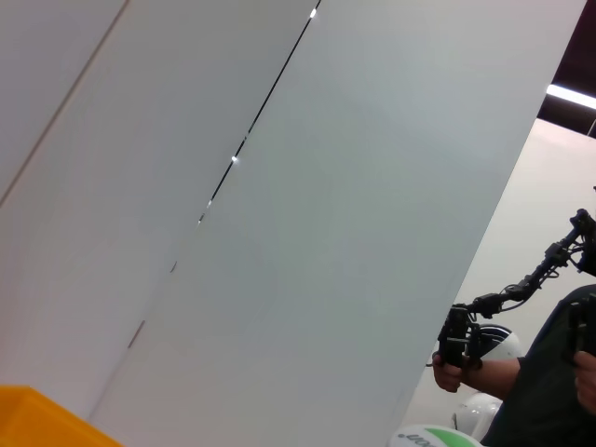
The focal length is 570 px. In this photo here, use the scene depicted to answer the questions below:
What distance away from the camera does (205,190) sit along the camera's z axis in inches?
32.65

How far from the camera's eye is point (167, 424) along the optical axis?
0.799m

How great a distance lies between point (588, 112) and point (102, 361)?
12.173ft

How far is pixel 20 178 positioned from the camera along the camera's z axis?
0.475 m

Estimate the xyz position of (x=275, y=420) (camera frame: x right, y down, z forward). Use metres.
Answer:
(-0.023, 0.272, 0.797)

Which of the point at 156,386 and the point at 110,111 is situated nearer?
the point at 110,111

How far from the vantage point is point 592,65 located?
140.06 inches

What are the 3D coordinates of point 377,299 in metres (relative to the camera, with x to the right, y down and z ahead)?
(0.126, 0.108, 0.835)

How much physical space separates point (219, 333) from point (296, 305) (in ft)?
0.391

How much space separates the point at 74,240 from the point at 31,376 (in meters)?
0.164

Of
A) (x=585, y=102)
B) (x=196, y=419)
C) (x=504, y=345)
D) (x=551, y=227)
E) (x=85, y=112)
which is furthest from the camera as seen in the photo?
(x=585, y=102)

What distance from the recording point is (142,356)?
820 millimetres

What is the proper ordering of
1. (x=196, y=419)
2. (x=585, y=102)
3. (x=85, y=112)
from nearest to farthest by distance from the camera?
(x=85, y=112), (x=196, y=419), (x=585, y=102)

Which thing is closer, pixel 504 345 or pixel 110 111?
pixel 110 111

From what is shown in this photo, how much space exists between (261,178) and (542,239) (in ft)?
8.831

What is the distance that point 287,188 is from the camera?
871 millimetres

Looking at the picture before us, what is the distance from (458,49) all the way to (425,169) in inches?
8.18

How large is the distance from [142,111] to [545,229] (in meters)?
3.010

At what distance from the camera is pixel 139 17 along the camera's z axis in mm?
527

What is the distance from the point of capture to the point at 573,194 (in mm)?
3224

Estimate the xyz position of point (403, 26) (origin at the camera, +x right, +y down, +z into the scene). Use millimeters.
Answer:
(180, -322, 921)

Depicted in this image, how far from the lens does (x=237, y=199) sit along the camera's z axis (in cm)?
86.7

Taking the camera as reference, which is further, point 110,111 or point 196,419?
point 196,419
